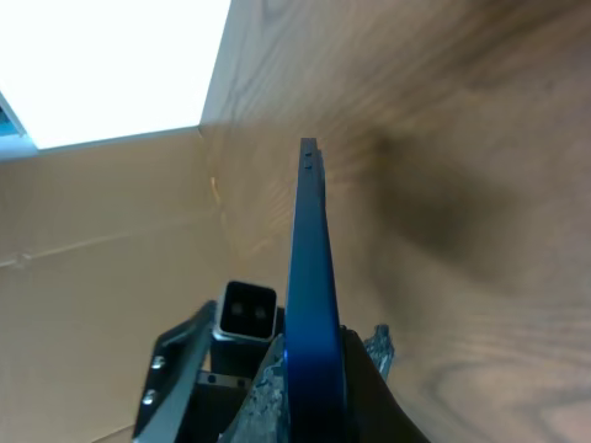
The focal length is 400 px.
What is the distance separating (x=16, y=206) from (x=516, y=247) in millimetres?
866

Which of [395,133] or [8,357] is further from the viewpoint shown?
[8,357]

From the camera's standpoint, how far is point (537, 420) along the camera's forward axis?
27.5 cm

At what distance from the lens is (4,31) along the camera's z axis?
1.753 feet

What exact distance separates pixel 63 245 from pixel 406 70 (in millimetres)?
752

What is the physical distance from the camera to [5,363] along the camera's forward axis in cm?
73.2

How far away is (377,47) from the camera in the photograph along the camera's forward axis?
0.33 meters

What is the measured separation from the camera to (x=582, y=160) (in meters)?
0.21

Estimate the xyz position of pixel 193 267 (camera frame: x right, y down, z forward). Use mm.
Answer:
(-220, 100, 873)

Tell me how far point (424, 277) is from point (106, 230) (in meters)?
0.69

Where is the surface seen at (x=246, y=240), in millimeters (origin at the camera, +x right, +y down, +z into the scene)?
(-99, 39, 825)

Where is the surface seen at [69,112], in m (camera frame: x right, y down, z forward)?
(-0.425, -0.205, 0.756)

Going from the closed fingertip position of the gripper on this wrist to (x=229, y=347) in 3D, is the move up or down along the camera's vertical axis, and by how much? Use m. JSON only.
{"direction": "down", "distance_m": 0.056}

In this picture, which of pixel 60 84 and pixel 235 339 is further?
pixel 60 84

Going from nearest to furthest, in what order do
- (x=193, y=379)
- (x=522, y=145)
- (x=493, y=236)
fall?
(x=193, y=379) → (x=522, y=145) → (x=493, y=236)

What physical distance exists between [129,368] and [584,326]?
789 millimetres

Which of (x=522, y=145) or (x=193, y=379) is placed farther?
(x=522, y=145)

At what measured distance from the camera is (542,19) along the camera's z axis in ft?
0.67

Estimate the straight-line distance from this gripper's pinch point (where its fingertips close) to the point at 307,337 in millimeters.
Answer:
23

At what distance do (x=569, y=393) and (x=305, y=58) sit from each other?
379 mm

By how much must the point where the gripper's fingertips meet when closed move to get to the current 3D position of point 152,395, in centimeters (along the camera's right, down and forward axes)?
(-7.8, 5.9, 11.9)

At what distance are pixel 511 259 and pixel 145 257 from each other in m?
0.74

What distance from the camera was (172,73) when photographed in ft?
2.37

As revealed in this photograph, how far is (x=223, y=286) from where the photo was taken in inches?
35.18

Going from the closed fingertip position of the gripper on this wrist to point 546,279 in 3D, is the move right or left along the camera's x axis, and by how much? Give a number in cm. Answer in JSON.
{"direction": "right", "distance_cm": 15.3}

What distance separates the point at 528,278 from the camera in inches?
9.97

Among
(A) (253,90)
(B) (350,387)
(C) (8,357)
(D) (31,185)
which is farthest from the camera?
(D) (31,185)
